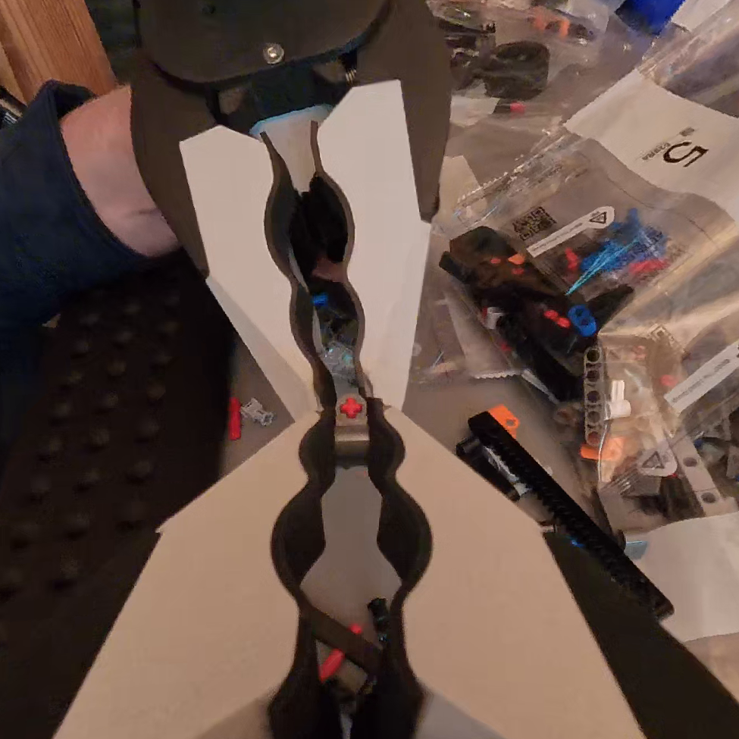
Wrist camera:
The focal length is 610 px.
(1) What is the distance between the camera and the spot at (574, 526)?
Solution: 21.9 centimetres
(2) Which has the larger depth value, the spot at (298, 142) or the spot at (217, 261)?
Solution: the spot at (298, 142)
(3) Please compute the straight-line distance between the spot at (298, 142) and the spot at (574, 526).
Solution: 16.1 centimetres
